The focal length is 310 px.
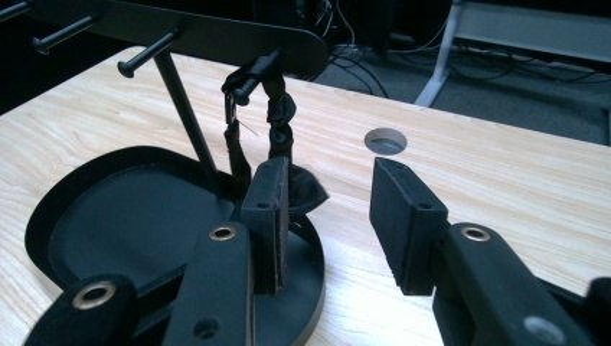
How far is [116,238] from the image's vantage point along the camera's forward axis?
0.989 feet

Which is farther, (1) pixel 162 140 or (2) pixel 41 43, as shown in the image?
(1) pixel 162 140

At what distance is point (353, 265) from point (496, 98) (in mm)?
1514

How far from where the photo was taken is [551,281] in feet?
0.800

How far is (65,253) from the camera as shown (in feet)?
0.970

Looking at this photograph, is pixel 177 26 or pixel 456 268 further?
pixel 177 26

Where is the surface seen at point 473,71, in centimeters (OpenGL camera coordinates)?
(87.9, 53.3, -161.4)

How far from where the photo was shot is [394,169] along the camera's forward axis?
9.5cm

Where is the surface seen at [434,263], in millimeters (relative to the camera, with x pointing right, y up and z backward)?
(32, -22, -77)

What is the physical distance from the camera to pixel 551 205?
11.49 inches

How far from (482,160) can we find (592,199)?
0.099m

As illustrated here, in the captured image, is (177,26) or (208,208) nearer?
(177,26)

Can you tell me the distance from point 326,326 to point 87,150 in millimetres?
372

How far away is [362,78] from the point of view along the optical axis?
5.420ft

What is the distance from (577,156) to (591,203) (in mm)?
68

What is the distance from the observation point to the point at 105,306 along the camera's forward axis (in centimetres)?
5.3

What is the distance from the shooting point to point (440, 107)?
142.6cm
